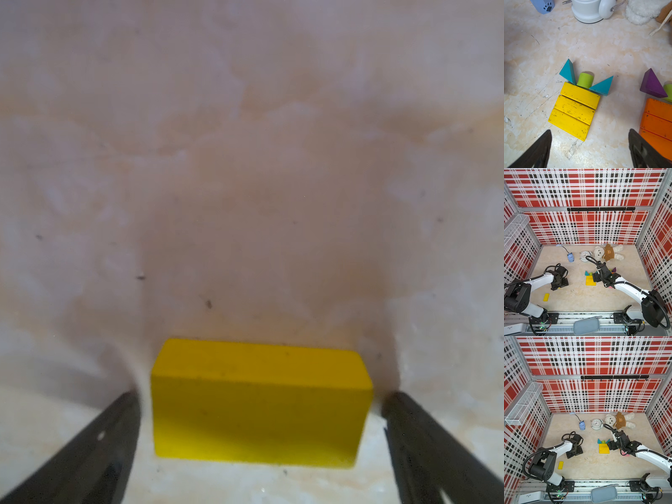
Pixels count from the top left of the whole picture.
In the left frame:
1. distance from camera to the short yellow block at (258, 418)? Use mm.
approx. 80 millimetres
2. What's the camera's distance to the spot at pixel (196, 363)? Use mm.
approx. 81 millimetres
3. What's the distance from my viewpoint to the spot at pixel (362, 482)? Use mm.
approx. 108 millimetres
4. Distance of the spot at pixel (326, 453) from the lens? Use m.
approx. 0.083 metres
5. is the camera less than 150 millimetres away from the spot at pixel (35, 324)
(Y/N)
Y
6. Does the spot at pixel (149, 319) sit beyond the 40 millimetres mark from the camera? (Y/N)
Y
